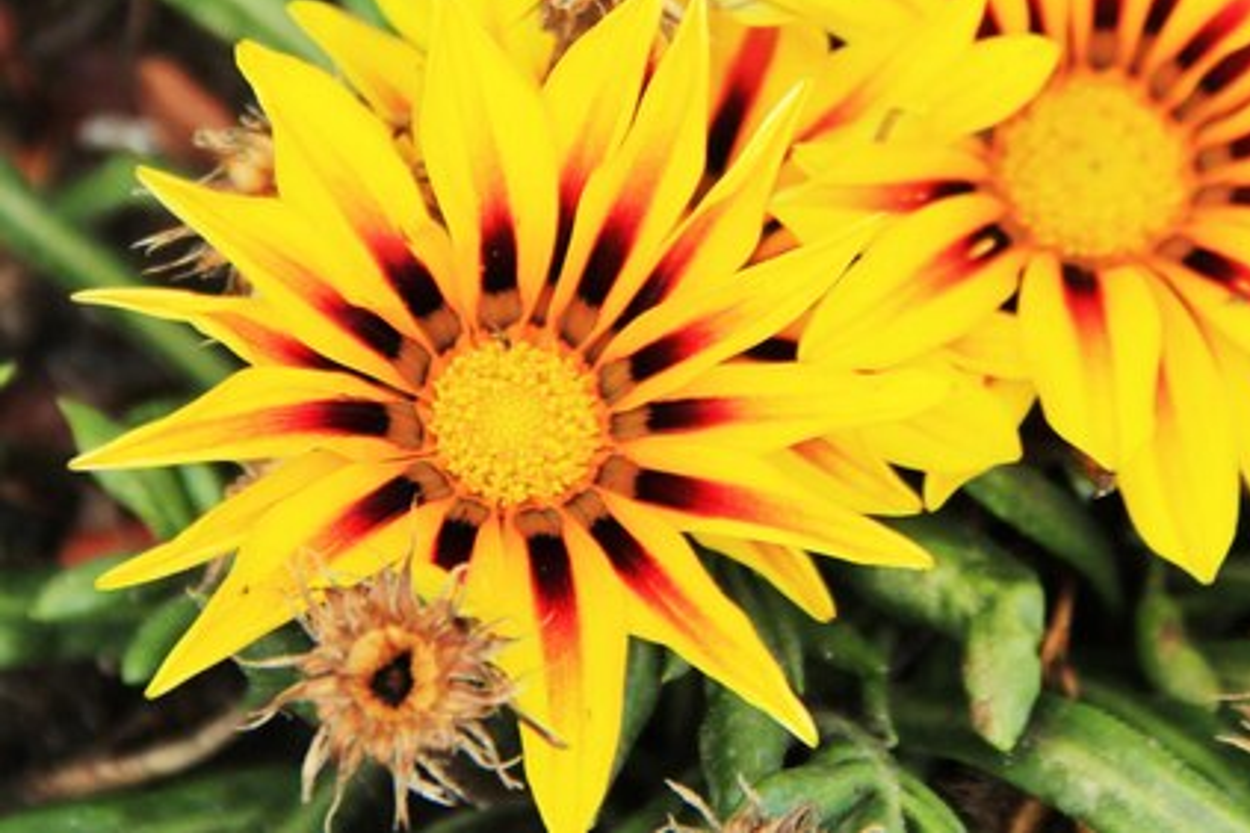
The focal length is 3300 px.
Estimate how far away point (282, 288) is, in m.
0.27
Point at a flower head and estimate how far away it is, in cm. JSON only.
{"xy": [1151, 110], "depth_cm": 31.5}
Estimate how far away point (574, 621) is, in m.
0.28
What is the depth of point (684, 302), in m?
0.28
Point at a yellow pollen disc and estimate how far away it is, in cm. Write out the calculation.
Position in the image: (1094, 169)
Edges: (997, 137), (1186, 202)
Apparent span = √((1186 - 997)² + (202 - 137)²) = 200 px
Actual span ≈ 1.9 cm
Distance from the camera = focal length · actual span / apparent span = 3300 · 1.9 / 200 = 31.4 cm
